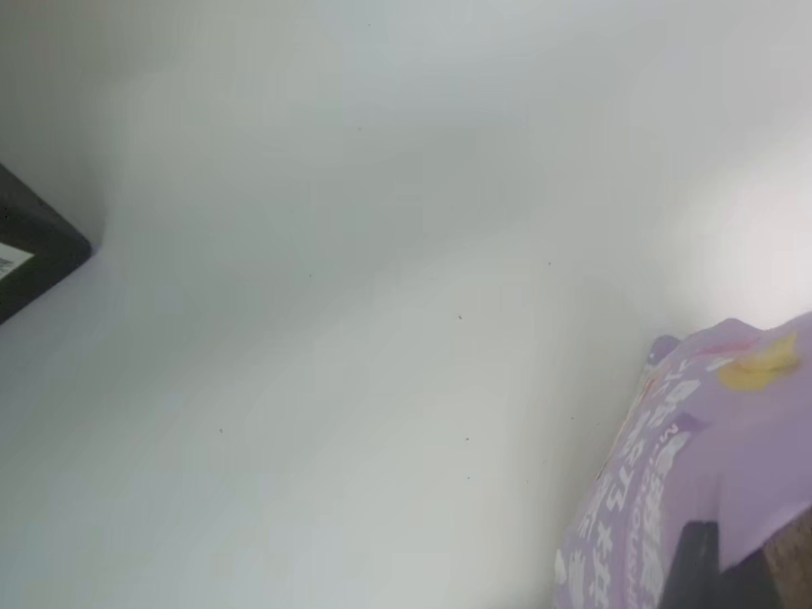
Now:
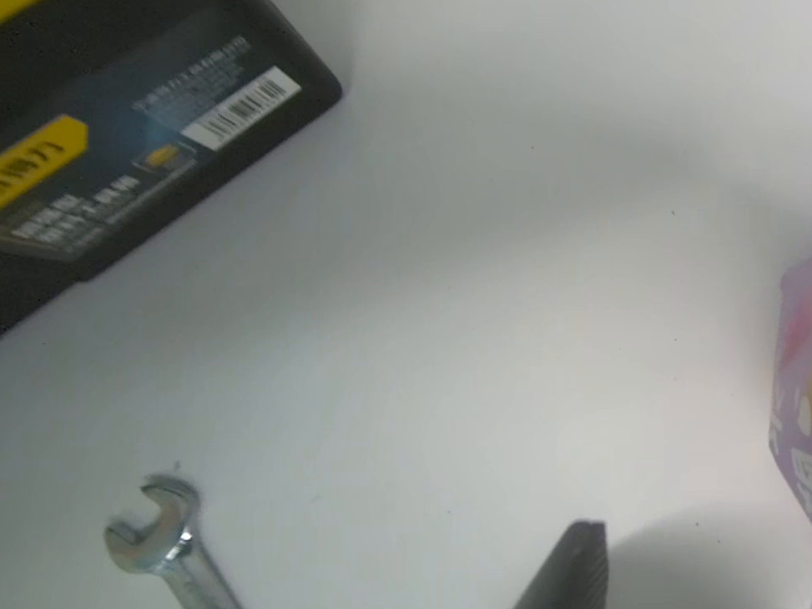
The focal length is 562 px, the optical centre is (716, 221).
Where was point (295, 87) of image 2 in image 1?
[24, 255]
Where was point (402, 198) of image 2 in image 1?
[165, 344]
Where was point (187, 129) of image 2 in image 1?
out of view
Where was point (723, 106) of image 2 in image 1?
[504, 209]
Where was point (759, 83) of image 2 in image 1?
[538, 184]
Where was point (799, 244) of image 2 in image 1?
[583, 327]
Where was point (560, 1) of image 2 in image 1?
[336, 131]
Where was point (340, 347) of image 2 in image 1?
[91, 512]
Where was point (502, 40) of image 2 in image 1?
[275, 174]
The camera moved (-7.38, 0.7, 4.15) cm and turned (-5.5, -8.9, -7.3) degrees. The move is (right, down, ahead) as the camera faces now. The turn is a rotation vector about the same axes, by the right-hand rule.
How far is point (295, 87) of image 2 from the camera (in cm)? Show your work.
In image 1: (24, 255)
Lens distortion: small
Without the rotation = (24, 255) rotated by (5.5, 8.9, 7.3) degrees = (211, 130)
Disparity in x = 211 - 295 = -84 px
Pixels from centre = 211 - 716 = -505 px
Depth = (focal length * move right - pixels from centre * move ahead) / disparity = (562 * (-7.38) - (-505) * 4.15) / (-84) = (-4147.56 - (-2095.75)) / (-84) = -2051.81 / (-84) = 24.4 cm
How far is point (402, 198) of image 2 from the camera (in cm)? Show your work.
In image 1: (165, 344)
Lens distortion: small
Without the rotation = (165, 344) rotated by (5.5, 8.9, 7.3) degrees = (313, 221)
Disparity in x = 313 - 402 = -89 px
Pixels from centre = 313 - 716 = -403 px
Depth = (focal length * move right - pixels from centre * move ahead) / disparity = (562 * (-7.38) - (-403) * 4.15) / (-89) = (-4147.56 - (-1672.45)) / (-89) = -2475.11 / (-89) = 27.8 cm
